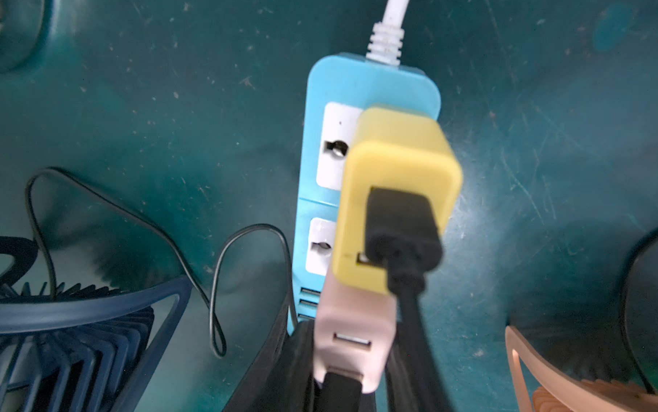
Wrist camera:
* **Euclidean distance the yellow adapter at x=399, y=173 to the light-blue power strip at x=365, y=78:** 43 mm.
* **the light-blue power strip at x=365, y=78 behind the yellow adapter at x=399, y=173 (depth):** 24 mm.
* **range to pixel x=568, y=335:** 162 mm.
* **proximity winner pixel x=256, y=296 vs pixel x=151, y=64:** Pixel x=151, y=64.
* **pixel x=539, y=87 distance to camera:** 101 mm.
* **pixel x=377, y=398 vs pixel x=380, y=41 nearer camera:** Pixel x=377, y=398.
